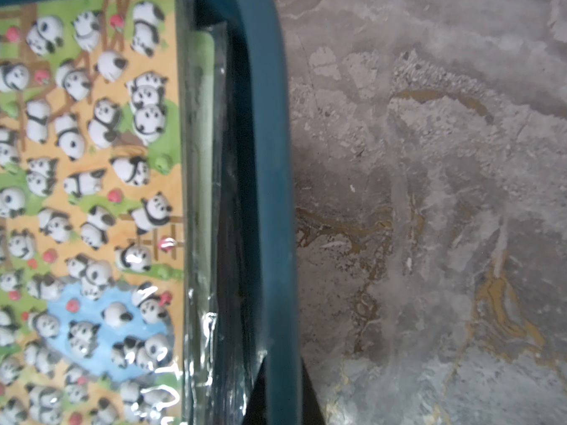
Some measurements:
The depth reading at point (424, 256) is 11.9 cm.
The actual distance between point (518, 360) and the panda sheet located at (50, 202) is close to 17.8 cm.
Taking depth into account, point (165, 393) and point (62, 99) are 9.0 cm apart.
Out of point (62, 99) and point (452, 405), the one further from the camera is point (452, 405).
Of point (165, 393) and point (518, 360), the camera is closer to point (165, 393).
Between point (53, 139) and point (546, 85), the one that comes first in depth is point (53, 139).
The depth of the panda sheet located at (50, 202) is 9.1 cm.
